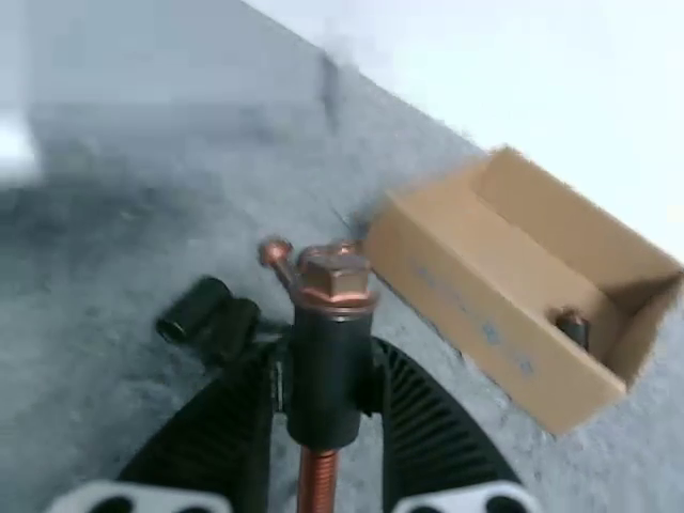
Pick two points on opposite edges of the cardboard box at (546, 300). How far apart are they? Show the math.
Physical size ≈ 15.4 cm
Edges: (391, 194), (643, 366)
Apparent size = √((643 − 391)² + (366 − 194)²) = 305 px
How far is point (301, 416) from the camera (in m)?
0.12
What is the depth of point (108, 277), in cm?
23.8
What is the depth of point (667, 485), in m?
0.25
